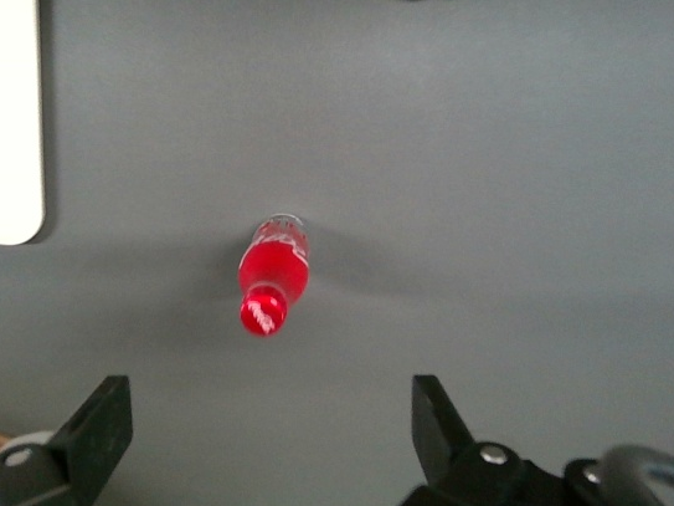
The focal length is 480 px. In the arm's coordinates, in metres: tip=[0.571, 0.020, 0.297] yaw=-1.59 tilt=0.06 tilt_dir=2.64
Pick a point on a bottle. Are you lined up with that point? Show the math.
Bottle: at (274, 269)
Spot straight below the gripper: (291, 246)
Error right in the picture ≈ -0.009 m
Error up in the picture ≈ -0.006 m
Picture right, in the arm's axes = (cos(yaw), sin(yaw)) = (cos(-1.59), sin(-1.59)) = (-0.019, -1.000)
Picture up, in the arm's axes = (-sin(yaw), cos(yaw)) = (1.000, -0.019)
Move = error right · picture right + error up · picture up = -0.009 · (-0.019, -1.000) + (-0.006) · (1.000, -0.019) = (-0.006, 0.009) m
Goal = tip + move = (0.571, 0.020) + (-0.006, 0.009) = (0.565, 0.029) m
Length of the move = √((-0.006)² + 0.009²) = 0.011 m
Lined up (within 0.02 m)? 0.011 < 0.02, so yes
